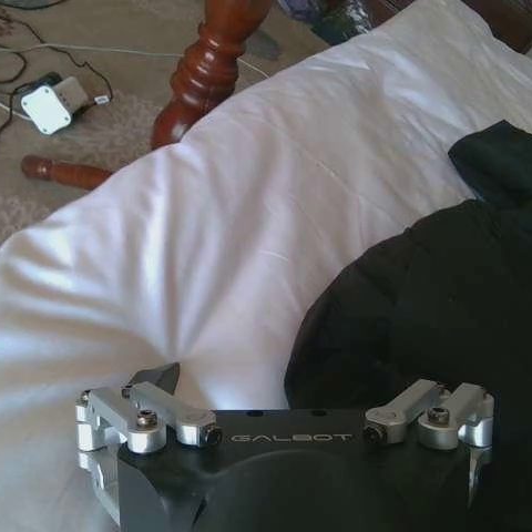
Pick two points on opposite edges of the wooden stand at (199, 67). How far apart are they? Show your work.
Physical size: about 9.2 cm
Edge pixels: (181, 59), (234, 84)
Size in pixels = sqrt((234 - 181)^2 + (84 - 59)^2) = 59 px
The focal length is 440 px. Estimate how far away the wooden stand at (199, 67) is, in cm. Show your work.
Distance = focal length * physical size / size in pixels = 440 * 9.2 / 59 = 68.6 cm
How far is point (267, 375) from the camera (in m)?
0.219
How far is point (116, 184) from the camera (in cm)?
25.0
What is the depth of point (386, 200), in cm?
37.0
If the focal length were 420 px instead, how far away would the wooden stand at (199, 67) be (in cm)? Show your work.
Distance = focal length * physical size / size in pixels = 420 * 9.2 / 59 = 65.5 cm
